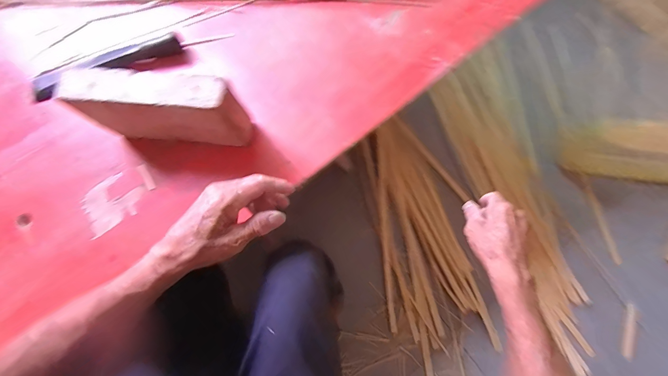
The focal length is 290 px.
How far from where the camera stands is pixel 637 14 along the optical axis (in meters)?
1.065

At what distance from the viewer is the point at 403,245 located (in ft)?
3.000

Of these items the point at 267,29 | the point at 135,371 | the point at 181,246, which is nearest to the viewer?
the point at 181,246

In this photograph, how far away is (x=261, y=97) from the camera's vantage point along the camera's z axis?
0.500m

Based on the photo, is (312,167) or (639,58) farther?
(639,58)

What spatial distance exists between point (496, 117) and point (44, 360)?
120.8 cm

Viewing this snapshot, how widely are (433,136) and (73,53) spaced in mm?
1032

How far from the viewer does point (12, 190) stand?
1.574 ft

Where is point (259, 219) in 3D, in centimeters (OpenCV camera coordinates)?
(-8.1, 3.4, 31.7)

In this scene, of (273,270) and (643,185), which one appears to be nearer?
(273,270)

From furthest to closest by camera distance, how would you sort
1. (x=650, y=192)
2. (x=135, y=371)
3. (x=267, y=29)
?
(x=650, y=192), (x=267, y=29), (x=135, y=371)

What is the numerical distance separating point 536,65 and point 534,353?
99.0 cm

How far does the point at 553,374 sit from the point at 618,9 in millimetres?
1442

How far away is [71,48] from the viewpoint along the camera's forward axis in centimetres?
55.6

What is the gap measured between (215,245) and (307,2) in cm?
47.5

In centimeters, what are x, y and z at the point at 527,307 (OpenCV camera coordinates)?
(21.7, 13.4, 33.1)

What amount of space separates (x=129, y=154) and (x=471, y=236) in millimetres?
551

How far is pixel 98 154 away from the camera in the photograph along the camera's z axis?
497 mm

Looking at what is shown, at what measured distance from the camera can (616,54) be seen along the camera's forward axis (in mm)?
888

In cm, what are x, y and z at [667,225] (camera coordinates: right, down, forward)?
(95.3, 10.8, 84.3)

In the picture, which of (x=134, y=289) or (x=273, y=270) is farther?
(x=273, y=270)

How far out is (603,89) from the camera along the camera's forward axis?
0.890m

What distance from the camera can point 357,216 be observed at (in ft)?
3.055
